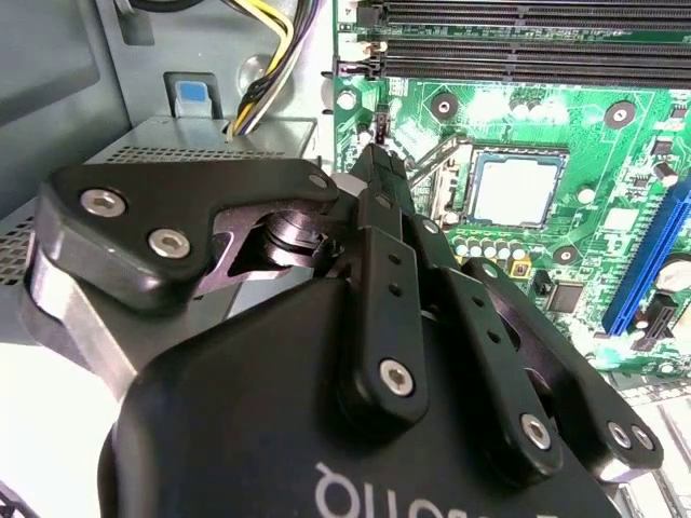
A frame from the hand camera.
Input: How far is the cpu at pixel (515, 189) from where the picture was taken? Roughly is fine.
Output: approx. 20 centimetres
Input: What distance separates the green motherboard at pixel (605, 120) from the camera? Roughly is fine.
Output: approx. 19 centimetres
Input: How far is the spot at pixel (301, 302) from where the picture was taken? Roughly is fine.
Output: approx. 8 centimetres
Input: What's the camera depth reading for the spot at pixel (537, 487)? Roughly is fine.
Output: approx. 7 centimetres
